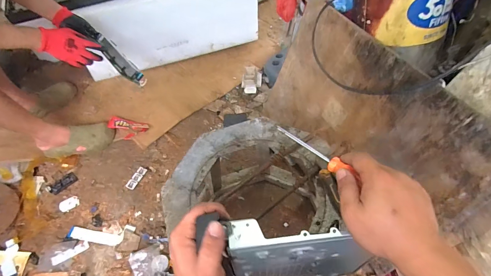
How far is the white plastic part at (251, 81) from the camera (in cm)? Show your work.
Opposite edges: (251, 65), (251, 94)
True size ≈ 12.8 cm
Size in the image = 94 - 65 = 29 px
Focal length ≈ 290 px
Depth = focal length · true size / size in the image = 290 · 12.8 / 29 = 128.0 cm
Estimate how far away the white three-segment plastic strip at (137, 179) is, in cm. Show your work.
Opposite edges: (144, 167), (128, 189)
True size ≈ 9.8 cm
Size in the image = √((144 - 128)² + (189 - 167)²) = 27 px
Depth = focal length · true size / size in the image = 290 · 9.8 / 27 = 105.3 cm
